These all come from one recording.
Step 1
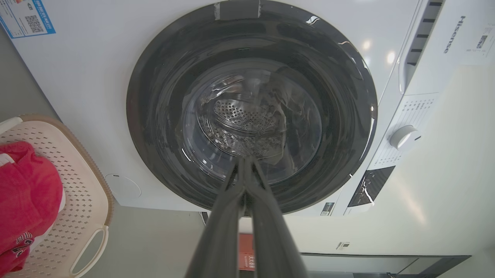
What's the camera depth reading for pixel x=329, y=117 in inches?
The depth is 14.5 inches.

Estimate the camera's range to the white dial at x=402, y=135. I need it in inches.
That's 15.2 inches.

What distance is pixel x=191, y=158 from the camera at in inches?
Close to 17.6 inches.

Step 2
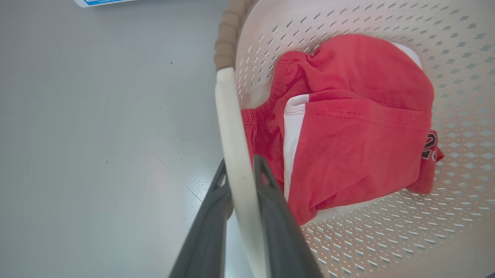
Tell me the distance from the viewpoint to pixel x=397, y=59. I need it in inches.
It's roughly 7.2 inches from the lens.

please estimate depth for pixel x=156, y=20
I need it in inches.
The depth is 8.8 inches.

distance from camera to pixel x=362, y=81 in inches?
7.1 inches or so.

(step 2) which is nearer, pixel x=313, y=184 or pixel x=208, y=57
The nearer one is pixel x=313, y=184.

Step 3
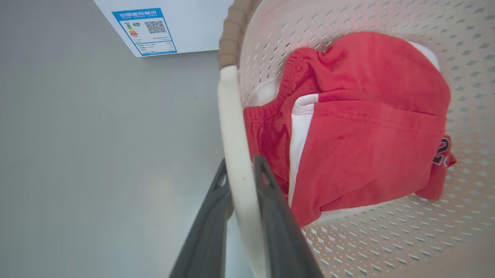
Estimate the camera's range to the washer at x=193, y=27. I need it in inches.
It's roughly 12.1 inches from the lens.

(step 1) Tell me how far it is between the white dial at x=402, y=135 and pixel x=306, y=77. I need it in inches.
That's roughly 9.9 inches.

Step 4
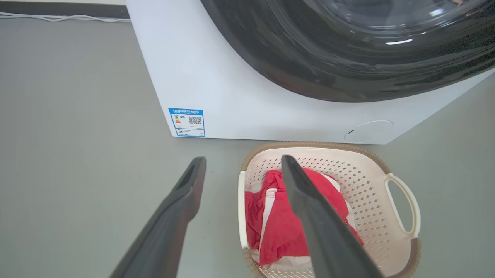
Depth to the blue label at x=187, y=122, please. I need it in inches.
16.9 inches, roughly.

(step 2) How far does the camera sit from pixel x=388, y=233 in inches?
Looks like 7.6 inches.

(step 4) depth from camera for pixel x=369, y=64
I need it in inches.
Around 10.6 inches.

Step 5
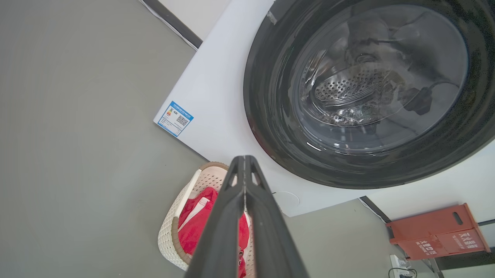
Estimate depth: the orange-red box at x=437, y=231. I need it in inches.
Maybe 37.5 inches.

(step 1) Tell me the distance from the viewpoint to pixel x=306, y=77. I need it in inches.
Roughly 12.9 inches.

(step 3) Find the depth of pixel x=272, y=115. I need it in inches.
7.9 inches or so.

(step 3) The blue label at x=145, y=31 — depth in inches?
11.8 inches or so.

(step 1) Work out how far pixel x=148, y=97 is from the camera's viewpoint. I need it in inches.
13.7 inches, roughly.

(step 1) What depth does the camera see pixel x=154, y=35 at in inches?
11.9 inches, roughly.

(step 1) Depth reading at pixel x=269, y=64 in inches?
Around 12.8 inches.

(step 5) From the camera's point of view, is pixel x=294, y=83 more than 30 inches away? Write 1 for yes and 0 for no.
0

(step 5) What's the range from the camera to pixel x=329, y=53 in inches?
It's 14.0 inches away.

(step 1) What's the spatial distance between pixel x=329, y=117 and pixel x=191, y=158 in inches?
Straight line: 12.4 inches.

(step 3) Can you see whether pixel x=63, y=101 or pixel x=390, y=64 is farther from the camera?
Looks like pixel x=63, y=101.

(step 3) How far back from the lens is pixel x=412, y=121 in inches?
That's 6.4 inches.

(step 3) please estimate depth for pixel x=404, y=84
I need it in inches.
The depth is 6.9 inches.

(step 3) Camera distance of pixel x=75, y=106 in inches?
Roughly 14.1 inches.

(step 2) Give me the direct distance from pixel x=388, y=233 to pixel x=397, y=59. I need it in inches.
I'd say 7.0 inches.

